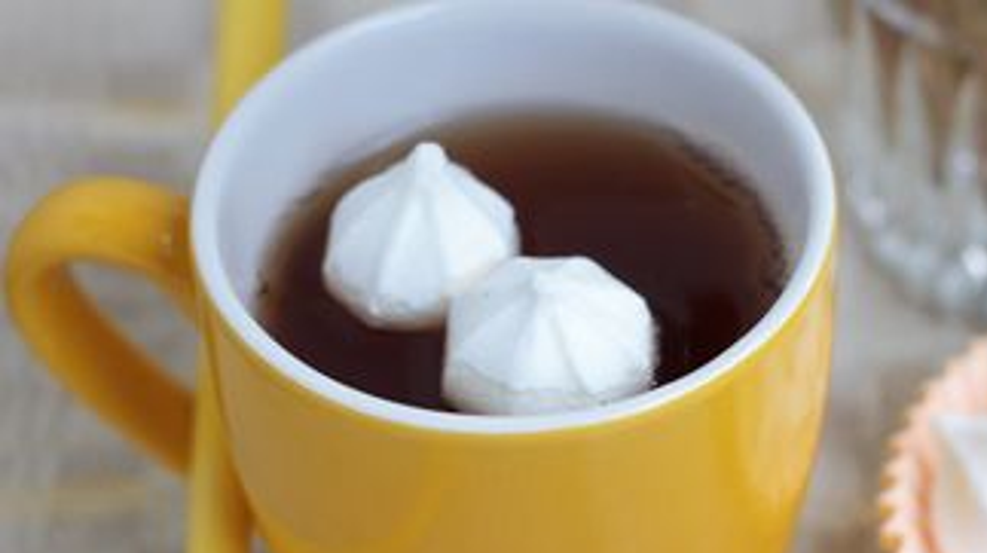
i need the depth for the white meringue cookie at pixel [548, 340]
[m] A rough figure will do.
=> In camera coordinates, the white meringue cookie at pixel [548, 340] has a depth of 0.37 m.
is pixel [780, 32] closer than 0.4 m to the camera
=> no
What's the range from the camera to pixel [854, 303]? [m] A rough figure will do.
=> Looking through the camera, pixel [854, 303] is about 0.49 m away.
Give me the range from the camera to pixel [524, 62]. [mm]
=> The estimated depth of pixel [524, 62] from the camera is 408 mm.
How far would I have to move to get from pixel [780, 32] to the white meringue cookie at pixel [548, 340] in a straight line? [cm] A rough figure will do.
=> distance from pixel [780, 32] to the white meringue cookie at pixel [548, 340] is roughly 17 cm
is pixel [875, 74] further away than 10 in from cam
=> yes
